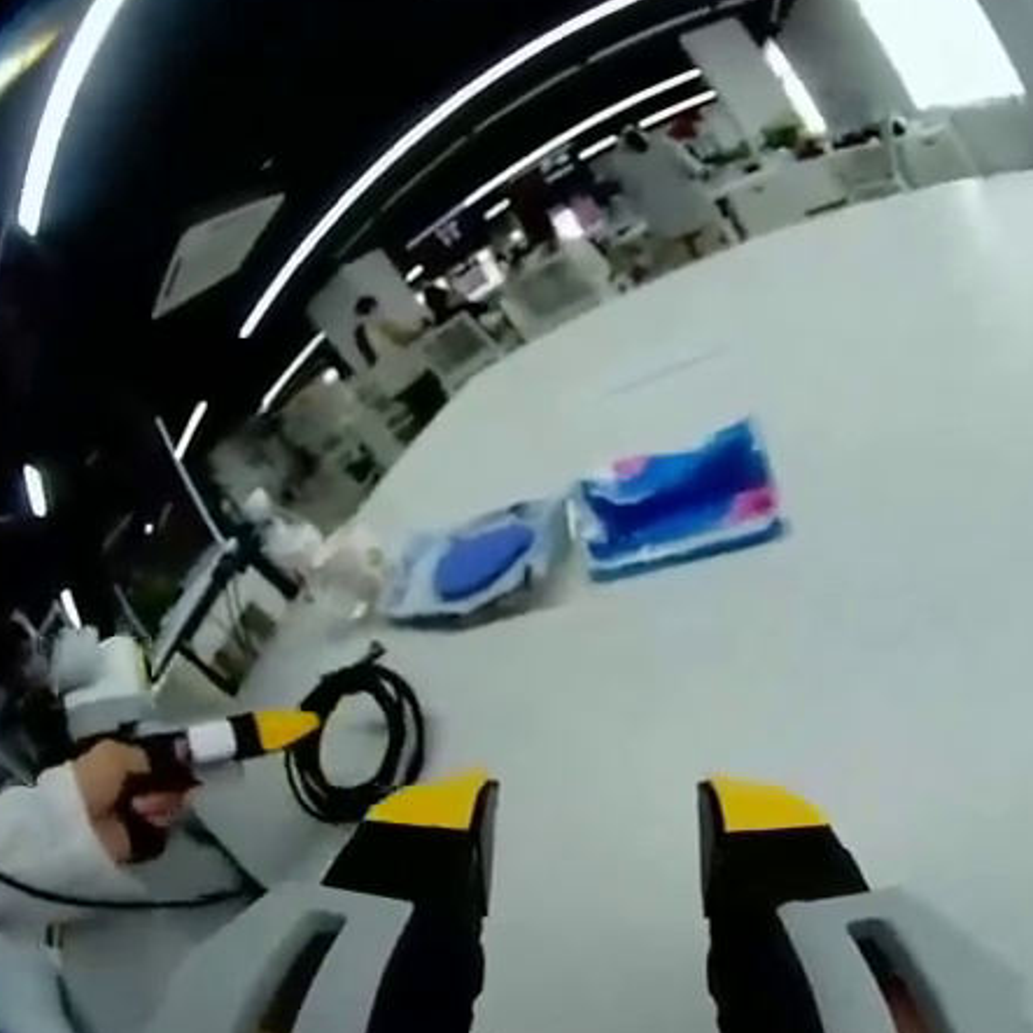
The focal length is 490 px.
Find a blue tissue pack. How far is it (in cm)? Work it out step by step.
Pixel: (658, 511)
Endpoints: (579, 527), (770, 476)
Size in the image = √((770 - 579)² + (527 - 476)²) = 198 px
Actual size ≈ 12.8 cm
Distance from the camera = focal length × actual size / size in the image = 490 × 12.8 / 198 = 31.7 cm
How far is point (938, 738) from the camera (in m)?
0.135
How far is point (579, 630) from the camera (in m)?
0.292
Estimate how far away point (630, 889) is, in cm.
15.9
